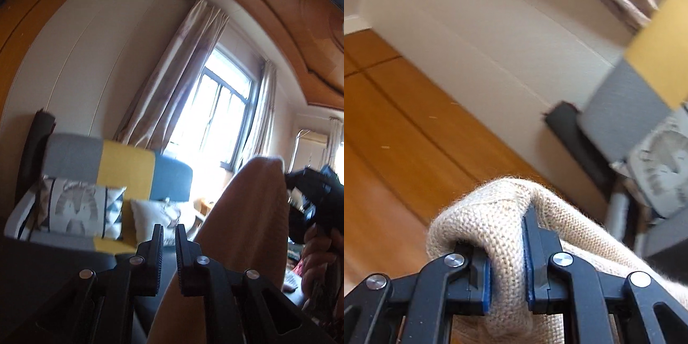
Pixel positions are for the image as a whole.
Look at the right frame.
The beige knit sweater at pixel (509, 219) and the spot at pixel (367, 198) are one hundred twelve centimetres apart.
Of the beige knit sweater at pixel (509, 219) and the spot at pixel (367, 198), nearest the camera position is the beige knit sweater at pixel (509, 219).
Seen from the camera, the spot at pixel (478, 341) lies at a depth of ten centimetres.
